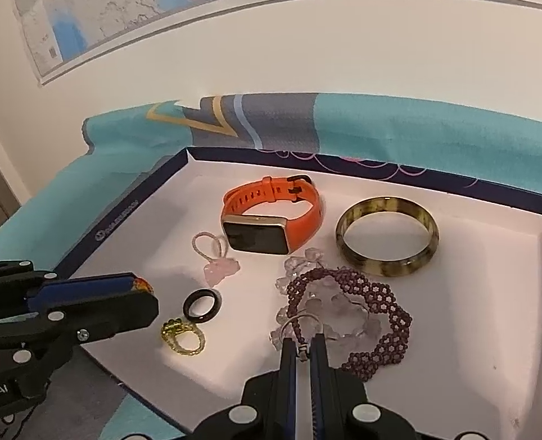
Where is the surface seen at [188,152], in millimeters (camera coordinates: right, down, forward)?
(-75, -62, 306)

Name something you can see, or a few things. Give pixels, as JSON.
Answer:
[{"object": "key ring", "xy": [298, 323]}, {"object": "beaded bracelet", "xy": [354, 317]}]

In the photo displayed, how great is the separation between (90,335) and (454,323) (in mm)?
167

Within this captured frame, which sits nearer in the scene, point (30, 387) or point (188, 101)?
point (30, 387)

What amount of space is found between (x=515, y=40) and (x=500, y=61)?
2.3cm

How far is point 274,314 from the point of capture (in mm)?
178

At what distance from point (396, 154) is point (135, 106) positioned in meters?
0.373

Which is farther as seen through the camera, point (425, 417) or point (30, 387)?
point (425, 417)

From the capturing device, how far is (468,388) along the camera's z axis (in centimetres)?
11.9

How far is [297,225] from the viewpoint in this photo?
0.201 meters

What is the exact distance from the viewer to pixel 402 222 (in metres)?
0.207

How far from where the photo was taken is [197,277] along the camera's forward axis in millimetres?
213

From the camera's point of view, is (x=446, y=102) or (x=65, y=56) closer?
(x=446, y=102)

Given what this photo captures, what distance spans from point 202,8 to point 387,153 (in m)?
0.237

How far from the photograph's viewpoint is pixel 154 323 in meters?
0.193

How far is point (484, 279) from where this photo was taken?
0.159 metres

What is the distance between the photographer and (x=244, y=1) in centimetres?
27.9

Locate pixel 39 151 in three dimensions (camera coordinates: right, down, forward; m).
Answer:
(-0.656, -0.214, 0.808)
